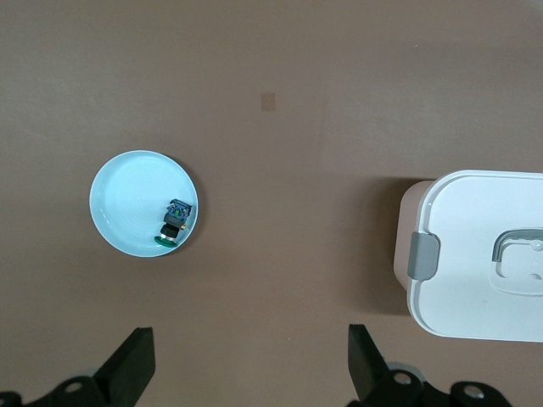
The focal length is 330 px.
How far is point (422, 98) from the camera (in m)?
0.560
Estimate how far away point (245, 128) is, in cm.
56.3
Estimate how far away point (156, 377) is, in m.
0.625
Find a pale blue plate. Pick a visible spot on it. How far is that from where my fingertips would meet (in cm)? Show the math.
Where the fingertips would meet: at (253, 331), depth ≈ 16.4 cm
Pale blue plate: at (132, 190), depth ≈ 57.3 cm
Ahead = object depth - fingertip depth = 57.3 - 16.4 = 40.9 cm
Right of the fingertips ≈ -23.7 cm
Down from the fingertips ≈ -9.2 cm
Distance = sqrt(ahead^2 + right^2 + down^2) = sqrt(40.9^2 + (-23.7)^2 + (-9.2)^2) = 48.2 cm
